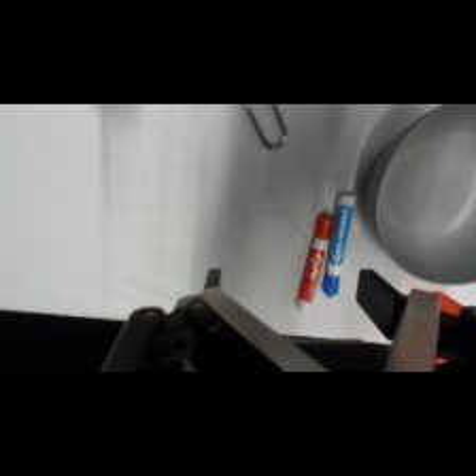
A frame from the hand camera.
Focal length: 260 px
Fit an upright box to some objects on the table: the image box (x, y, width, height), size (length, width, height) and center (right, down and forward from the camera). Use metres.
1. blue marker: [323, 196, 32, 102]; [0.118, 0.020, 0.022]; [0.115, 0.010, 0.299] m
2. red marker: [295, 212, 39, 100]; [0.123, 0.020, 0.015]; [0.091, 0.031, 0.308] m

